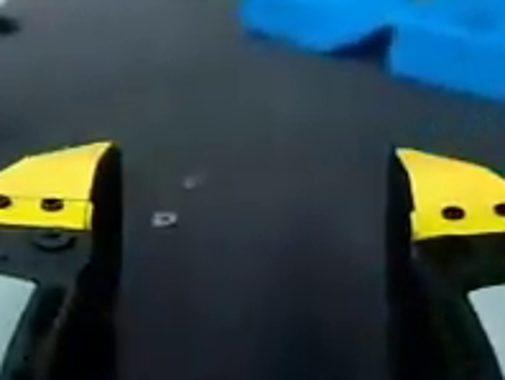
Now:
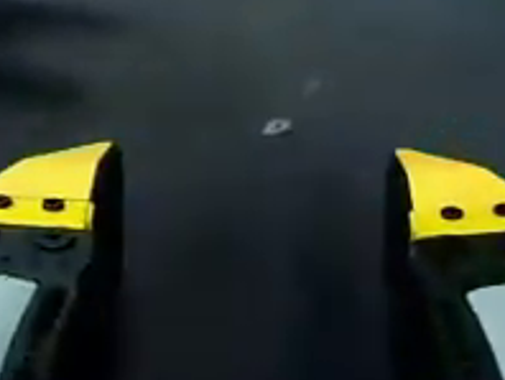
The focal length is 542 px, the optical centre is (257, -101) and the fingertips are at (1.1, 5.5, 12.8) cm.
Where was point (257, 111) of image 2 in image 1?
[142, 207]
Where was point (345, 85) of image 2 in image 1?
[223, 177]
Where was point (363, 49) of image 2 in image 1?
[237, 143]
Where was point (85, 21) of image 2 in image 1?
out of view
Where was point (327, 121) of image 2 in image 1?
[210, 212]
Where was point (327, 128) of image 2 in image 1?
[211, 219]
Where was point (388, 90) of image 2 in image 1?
[265, 179]
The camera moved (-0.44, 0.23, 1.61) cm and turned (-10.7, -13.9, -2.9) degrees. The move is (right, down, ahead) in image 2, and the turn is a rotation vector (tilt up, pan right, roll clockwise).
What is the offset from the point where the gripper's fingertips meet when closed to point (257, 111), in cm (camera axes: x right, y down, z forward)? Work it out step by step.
Match in image 1: (142, 207)
Lens distortion: too large to triangulate
Estimated depth ≈ 25.4 cm
Right of the camera ≈ 0.0 cm
Down from the camera ≈ 10.5 cm
From the fingertips = (right, down, depth) − fingertips = (0.0, 10.5, 25.4) − (1.1, 5.5, 12.8) = (-1.1, 5.0, 12.6) cm
Would the fingertips close on that exact spot? no
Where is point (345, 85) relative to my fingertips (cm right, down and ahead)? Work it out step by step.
Match in image 1: (223, 177)
Lens distortion: too large to triangulate
Estimated depth ≈ 27.7 cm
Right of the camera ≈ 4.8 cm
Down from the camera ≈ 10.0 cm
From the fingertips = (right, down, depth) − fingertips = (4.8, 10.0, 27.7) − (1.1, 5.5, 12.8) = (3.7, 4.5, 14.9) cm
Would the fingertips close on that exact spot? no
